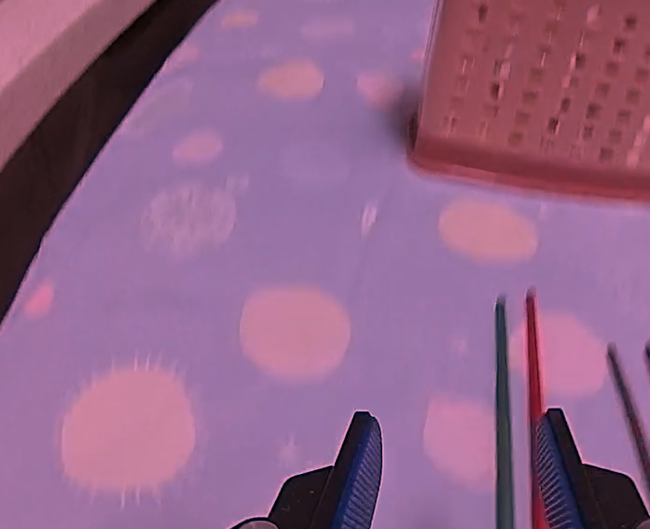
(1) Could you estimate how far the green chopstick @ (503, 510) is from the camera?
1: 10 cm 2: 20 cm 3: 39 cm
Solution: 2
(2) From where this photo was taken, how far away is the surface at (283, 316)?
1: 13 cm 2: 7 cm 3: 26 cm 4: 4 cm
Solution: 3
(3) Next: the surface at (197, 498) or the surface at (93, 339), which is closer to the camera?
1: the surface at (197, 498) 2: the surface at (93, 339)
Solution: 1
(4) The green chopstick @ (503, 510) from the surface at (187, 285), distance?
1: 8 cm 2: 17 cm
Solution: 2
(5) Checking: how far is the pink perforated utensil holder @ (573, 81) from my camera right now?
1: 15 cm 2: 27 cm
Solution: 2
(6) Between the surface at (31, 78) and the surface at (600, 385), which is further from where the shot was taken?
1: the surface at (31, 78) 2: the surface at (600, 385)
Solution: 1
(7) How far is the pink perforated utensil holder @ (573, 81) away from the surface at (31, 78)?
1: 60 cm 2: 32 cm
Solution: 2
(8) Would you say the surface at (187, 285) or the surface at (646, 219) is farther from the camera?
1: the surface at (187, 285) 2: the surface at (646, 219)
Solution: 2
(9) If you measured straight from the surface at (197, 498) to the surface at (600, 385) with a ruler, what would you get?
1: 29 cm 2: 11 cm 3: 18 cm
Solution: 3
